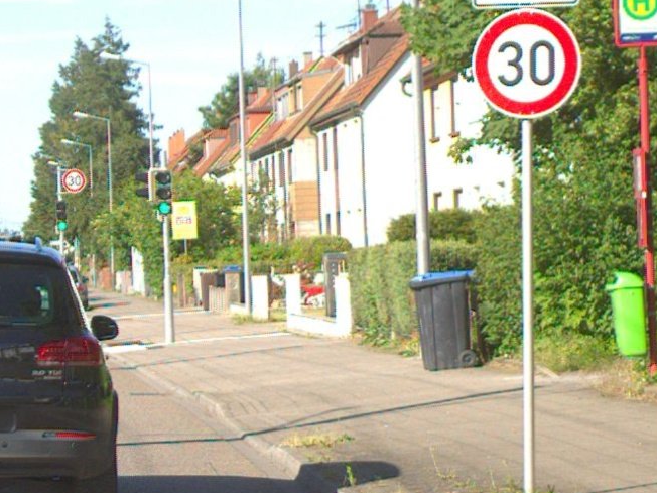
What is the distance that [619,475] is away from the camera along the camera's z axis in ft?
69.2

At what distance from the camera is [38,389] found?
62.1 feet

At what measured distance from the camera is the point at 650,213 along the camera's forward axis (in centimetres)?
3529

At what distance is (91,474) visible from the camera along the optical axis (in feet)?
62.8

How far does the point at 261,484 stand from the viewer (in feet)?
77.9

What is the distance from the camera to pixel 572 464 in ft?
72.3

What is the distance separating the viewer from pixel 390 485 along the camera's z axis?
70.5 feet

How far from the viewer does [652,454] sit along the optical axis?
73.8ft
